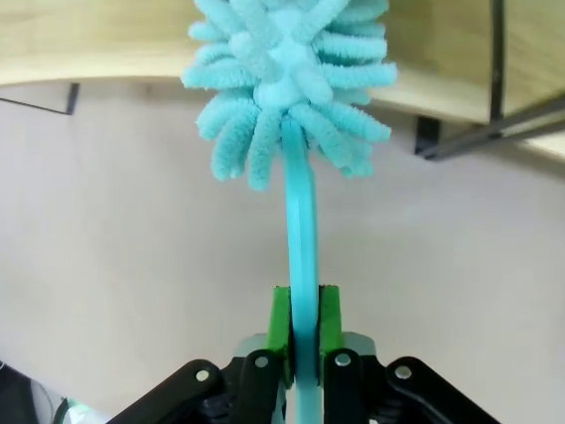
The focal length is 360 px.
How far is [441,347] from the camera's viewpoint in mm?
333

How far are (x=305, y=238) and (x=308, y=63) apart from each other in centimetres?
5.4

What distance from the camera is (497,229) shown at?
0.32 m

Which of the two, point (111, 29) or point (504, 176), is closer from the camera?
point (111, 29)

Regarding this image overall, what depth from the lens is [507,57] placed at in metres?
0.16

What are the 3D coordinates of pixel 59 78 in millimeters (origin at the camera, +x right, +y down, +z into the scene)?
(-154, -92, 202)

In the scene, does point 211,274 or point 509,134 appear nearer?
point 509,134

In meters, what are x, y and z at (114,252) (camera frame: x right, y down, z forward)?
(-0.192, 0.045, 0.378)

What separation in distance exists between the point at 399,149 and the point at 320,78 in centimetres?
25.1

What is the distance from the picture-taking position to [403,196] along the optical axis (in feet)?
1.08

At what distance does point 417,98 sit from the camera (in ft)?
0.56

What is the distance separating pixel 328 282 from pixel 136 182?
0.750 ft

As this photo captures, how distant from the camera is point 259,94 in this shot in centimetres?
10.4

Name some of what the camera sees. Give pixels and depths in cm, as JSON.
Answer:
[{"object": "teal fluffy duster", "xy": [290, 70], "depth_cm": 9.9}]

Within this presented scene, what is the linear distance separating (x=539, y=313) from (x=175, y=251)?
1.336 feet

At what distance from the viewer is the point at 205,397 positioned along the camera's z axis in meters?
0.09

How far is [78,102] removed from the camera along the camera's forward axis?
37.2cm

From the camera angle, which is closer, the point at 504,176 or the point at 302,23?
the point at 302,23
